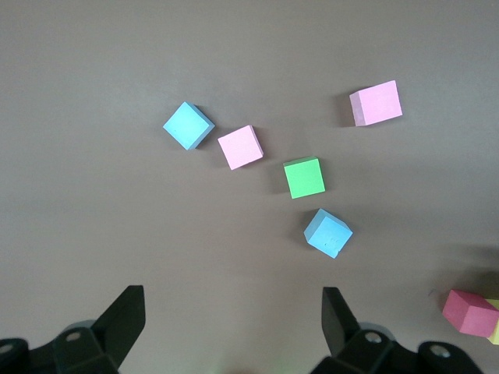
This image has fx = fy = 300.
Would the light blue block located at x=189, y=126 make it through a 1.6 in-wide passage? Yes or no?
No.

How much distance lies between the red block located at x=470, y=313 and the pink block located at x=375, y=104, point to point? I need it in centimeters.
43.6 cm.

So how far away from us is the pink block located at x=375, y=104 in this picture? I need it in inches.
19.9 in.

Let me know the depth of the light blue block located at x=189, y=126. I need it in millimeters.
529 mm.

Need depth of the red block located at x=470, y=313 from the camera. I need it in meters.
0.569 m.

